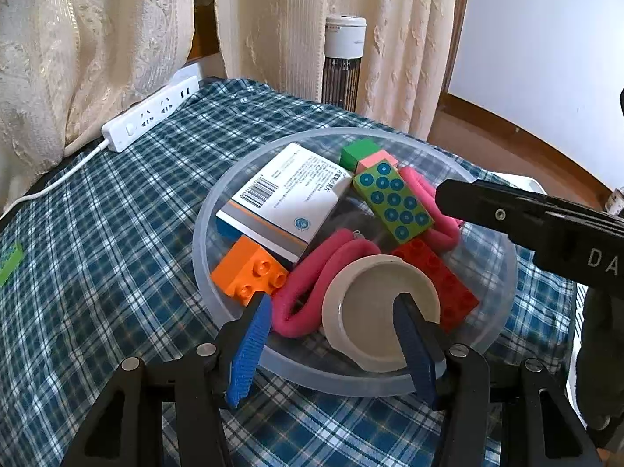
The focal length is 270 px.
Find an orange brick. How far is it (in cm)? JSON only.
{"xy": [249, 273], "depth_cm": 13.4}
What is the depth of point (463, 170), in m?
0.217
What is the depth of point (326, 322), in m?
0.124
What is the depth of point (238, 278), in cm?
13.1
